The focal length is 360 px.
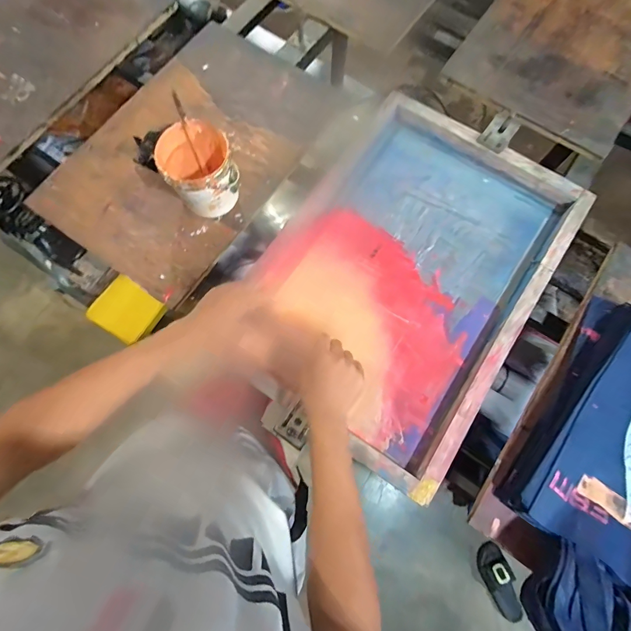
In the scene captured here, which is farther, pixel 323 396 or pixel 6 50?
pixel 6 50

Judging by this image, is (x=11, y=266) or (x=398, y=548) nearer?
(x=398, y=548)

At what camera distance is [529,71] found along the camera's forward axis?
81.1 centimetres

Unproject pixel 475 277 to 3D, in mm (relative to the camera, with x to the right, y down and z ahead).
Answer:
(303, -72, 676)

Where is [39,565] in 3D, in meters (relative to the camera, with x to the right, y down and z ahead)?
(-0.177, 0.160, 0.229)

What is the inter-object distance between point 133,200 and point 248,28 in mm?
662

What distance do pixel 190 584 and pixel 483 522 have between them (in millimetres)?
485

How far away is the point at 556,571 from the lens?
480 millimetres

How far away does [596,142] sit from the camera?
0.76 m

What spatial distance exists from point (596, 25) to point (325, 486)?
122.2cm

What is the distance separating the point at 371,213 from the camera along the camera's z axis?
0.71 m

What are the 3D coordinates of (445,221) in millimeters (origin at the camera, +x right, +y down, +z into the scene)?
(260, -187, 712)

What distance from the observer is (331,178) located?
2.354 ft

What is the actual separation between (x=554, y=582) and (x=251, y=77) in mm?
1078

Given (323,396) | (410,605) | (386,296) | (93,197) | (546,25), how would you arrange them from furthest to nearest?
(410,605)
(546,25)
(93,197)
(386,296)
(323,396)

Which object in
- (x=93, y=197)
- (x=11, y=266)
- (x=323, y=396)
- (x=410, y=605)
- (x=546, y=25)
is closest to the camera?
(x=323, y=396)

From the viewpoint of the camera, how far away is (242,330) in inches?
21.86

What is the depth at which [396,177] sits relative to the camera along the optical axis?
735 millimetres

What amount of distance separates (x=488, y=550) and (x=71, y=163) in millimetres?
1746

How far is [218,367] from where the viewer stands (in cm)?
53.5

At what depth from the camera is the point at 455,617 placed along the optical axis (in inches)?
51.82

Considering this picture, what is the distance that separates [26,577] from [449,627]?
1624 mm

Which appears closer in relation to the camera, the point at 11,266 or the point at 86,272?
the point at 86,272
